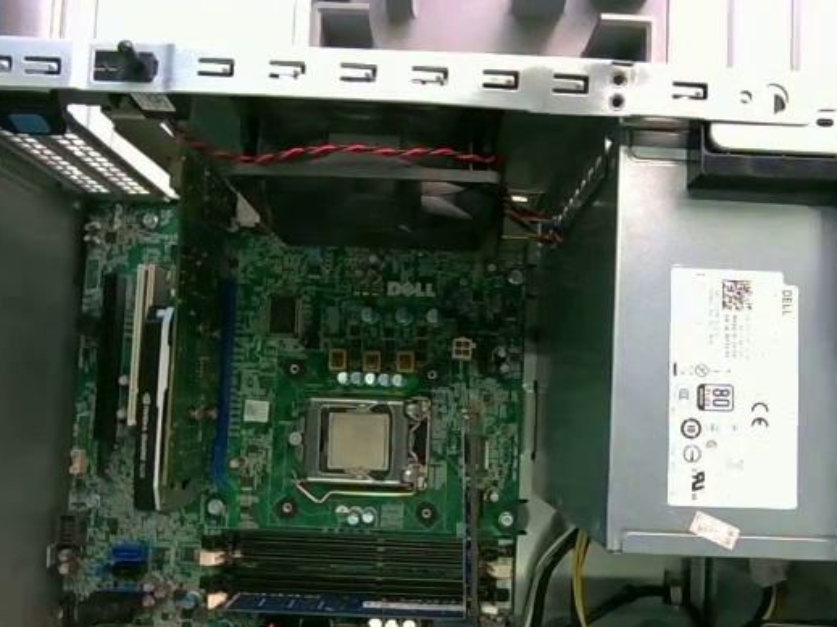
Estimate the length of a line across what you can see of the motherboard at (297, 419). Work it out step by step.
Real size ≈ 24.1 cm
Endpoints: (78, 397), (519, 442)
Size in the image = sqrt((519 - 78)^2 + (442 - 397)^2) = 443 px
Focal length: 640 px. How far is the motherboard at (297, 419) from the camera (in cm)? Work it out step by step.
Depth = focal length * real size / size in the image = 640 * 24.1 / 443 = 34.8 cm
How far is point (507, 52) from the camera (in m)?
0.37
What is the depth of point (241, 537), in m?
0.34
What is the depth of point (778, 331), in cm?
20.9
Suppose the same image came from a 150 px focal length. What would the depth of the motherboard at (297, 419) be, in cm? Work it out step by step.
Depth = focal length * real size / size in the image = 150 * 24.1 / 443 = 8.2 cm
